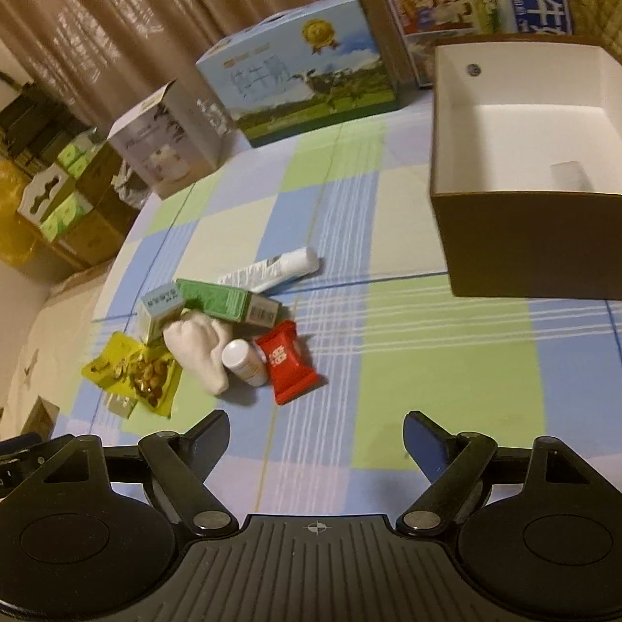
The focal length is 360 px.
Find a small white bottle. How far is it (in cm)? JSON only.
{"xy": [243, 361], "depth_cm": 30.0}
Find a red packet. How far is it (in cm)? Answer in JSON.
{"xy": [289, 369], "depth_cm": 30.4}
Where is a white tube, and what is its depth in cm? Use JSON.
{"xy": [277, 273], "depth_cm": 36.8}
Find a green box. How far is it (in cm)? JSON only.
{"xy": [222, 299], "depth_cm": 33.0}
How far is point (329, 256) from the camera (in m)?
0.38
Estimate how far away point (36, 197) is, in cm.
111.3
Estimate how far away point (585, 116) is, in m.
0.32
